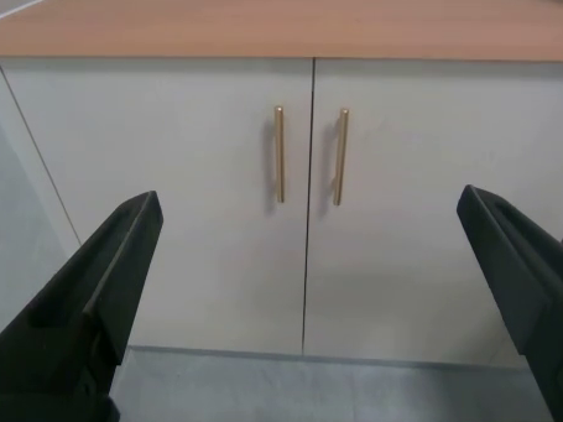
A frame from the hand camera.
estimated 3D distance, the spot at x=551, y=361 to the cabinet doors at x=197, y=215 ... 59.2 centimetres
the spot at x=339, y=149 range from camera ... 51.6 centimetres
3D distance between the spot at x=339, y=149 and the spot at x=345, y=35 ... 13.7 centimetres
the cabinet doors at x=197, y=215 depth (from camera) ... 64.1 centimetres
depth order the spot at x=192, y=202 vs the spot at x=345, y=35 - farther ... the spot at x=192, y=202
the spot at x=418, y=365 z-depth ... 96.3 centimetres
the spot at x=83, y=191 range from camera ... 62.8 centimetres
